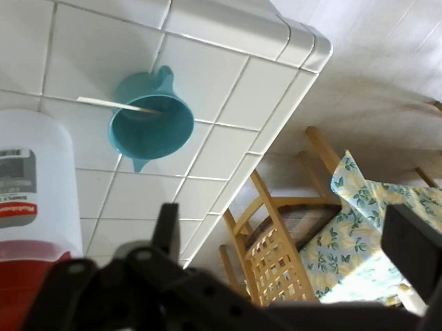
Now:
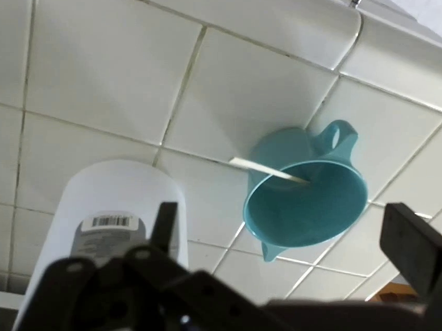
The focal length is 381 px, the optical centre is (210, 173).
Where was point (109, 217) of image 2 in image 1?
[6, 150]
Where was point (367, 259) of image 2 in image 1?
[223, 165]
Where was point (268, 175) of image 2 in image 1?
[119, 109]
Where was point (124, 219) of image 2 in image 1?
[18, 151]
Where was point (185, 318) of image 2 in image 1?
on the gripper
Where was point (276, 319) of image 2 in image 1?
on the gripper
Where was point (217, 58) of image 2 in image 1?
[71, 25]
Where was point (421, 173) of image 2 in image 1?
[243, 98]
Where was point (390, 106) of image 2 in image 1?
[207, 52]
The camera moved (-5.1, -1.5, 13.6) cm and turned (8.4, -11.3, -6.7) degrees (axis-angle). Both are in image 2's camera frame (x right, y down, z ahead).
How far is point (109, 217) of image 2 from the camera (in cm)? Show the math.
In image 1: (6, 150)
Lens distortion: small
With the camera's turn undone = (6, 150) rotated by (-8.4, 11.3, 6.7) degrees = (95, 188)
Disparity in y = 188 - 217 = -29 px
Pixels from centre = 188 - 173 = 15 px
Depth = (focal length * move down - pixels from centre * move ahead) / disparity = (381 * (-1.5) - 15 * 13.6) / (-29) = (-571.5 - 204) / (-29) = -775.5 / (-29) = 26.7 cm
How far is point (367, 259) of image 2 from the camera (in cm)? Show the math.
In image 1: (223, 165)
Lens distortion: small
With the camera's turn undone = (223, 165) rotated by (-8.4, 11.3, 6.7) degrees = (298, 228)
Disparity in x = 298 - 367 = -69 px
Pixels from centre = 298 - 210 = 88 px
Depth = (focal length * move right - pixels from centre * move ahead) / disparity = (381 * (-5.1) - 88 * 13.6) / (-69) = (-1943.1 - 1196.8) / (-69) = -3139.9 / (-69) = 45.5 cm
